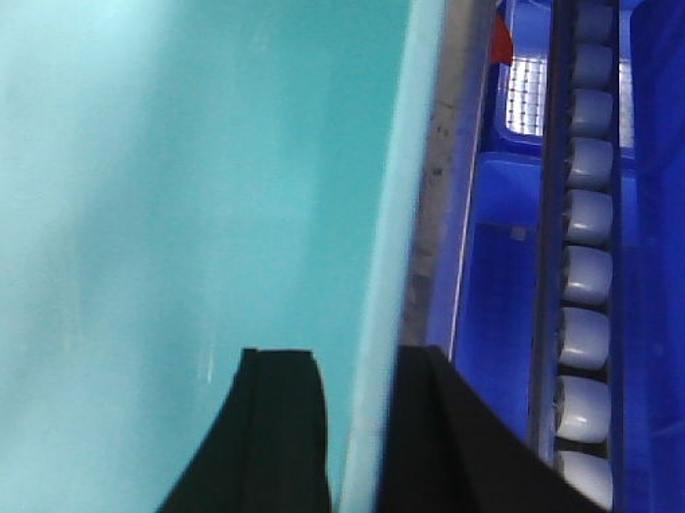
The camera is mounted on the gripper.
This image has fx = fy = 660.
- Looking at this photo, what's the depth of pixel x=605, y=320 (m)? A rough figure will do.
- Maybe 0.35m.
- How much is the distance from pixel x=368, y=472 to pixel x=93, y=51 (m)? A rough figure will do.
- I'd say 0.18m.
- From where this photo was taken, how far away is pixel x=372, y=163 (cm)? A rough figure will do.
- It's about 23cm away.
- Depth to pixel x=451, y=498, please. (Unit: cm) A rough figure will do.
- The camera is 9cm from pixel x=451, y=498.
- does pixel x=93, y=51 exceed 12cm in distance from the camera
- Yes
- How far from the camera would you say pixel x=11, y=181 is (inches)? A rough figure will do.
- It's roughly 9in from the lens.
